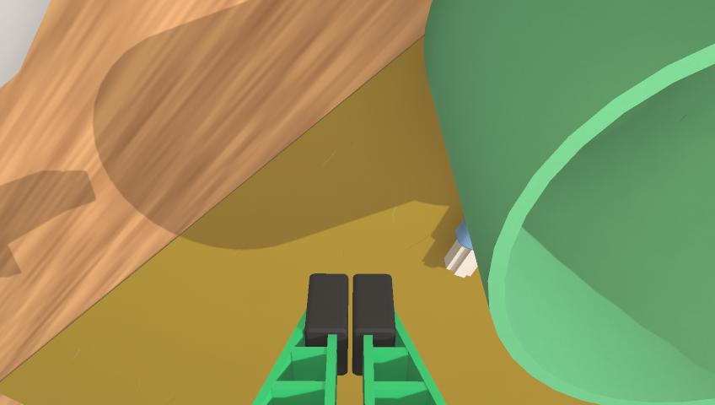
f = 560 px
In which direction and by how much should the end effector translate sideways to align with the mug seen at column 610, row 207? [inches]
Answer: Just about 3.2 inches to the right.
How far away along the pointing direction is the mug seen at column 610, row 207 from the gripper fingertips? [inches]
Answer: Approximately 2.3 inches.
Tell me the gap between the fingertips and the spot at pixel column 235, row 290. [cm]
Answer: 14.9 centimeters.
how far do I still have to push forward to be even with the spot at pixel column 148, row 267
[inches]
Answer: It's 3.9 inches.
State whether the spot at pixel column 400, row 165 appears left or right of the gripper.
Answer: From what I can see, right.
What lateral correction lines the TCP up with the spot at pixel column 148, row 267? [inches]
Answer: Probably 3.5 inches to the left.
